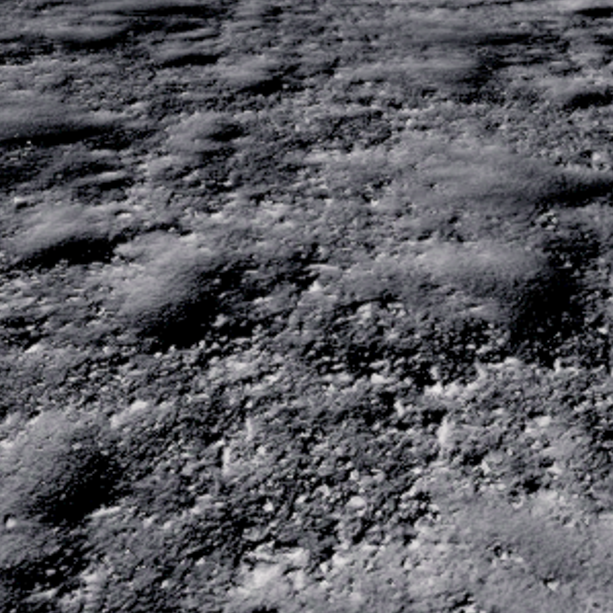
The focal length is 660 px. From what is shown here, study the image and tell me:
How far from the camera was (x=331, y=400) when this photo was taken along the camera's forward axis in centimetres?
341

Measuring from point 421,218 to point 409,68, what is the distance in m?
3.47

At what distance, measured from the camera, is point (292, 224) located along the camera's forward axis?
4887 mm

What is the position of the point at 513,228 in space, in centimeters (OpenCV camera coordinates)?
(142, -50, 527)

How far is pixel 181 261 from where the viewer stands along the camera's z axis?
169 inches

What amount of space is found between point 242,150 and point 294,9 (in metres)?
4.67

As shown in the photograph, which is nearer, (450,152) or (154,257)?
(154,257)

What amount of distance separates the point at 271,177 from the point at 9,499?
3.58 meters

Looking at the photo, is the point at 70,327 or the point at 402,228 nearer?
the point at 70,327

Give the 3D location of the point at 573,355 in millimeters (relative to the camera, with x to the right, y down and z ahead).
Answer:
(1447, 319, 4067)

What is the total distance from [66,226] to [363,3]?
7.18 meters

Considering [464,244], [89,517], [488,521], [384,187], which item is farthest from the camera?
[384,187]

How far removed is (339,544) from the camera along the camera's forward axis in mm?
2686

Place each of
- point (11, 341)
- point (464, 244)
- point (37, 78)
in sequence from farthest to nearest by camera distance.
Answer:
point (37, 78) → point (464, 244) → point (11, 341)

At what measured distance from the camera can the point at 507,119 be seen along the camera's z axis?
7.15 meters

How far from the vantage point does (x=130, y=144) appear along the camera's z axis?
223 inches

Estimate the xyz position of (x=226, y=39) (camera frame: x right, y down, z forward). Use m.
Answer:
(-1.04, -3.08, 8.34)

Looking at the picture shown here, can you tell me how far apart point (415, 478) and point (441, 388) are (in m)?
0.69

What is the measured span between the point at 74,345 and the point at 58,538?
1.27 m

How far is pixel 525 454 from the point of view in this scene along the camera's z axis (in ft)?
10.9

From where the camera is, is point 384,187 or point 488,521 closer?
point 488,521

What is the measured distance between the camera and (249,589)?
2424 millimetres

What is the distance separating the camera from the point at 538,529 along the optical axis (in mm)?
2957
